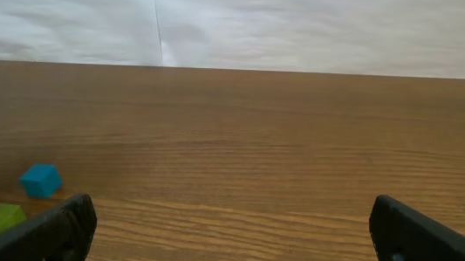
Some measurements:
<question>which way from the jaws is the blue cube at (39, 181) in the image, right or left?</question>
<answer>Left</answer>
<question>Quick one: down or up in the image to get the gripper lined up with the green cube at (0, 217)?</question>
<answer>Down</answer>
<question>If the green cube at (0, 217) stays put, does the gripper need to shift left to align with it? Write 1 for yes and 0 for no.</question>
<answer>1</answer>
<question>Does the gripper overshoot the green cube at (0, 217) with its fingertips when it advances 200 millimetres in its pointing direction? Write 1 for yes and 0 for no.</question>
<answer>1</answer>
